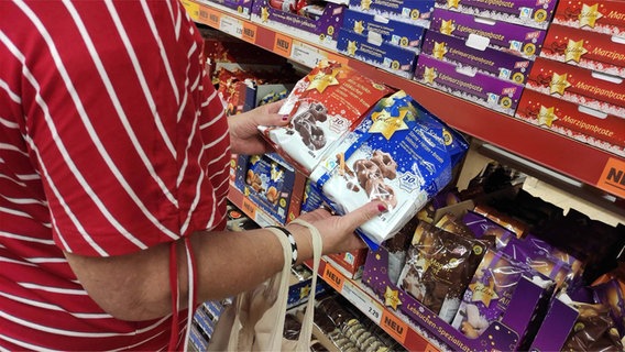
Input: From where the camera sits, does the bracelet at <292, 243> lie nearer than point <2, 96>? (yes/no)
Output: No.
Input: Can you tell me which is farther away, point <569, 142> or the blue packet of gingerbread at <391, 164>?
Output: The blue packet of gingerbread at <391, 164> is further away.
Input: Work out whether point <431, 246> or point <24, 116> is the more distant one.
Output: point <431, 246>
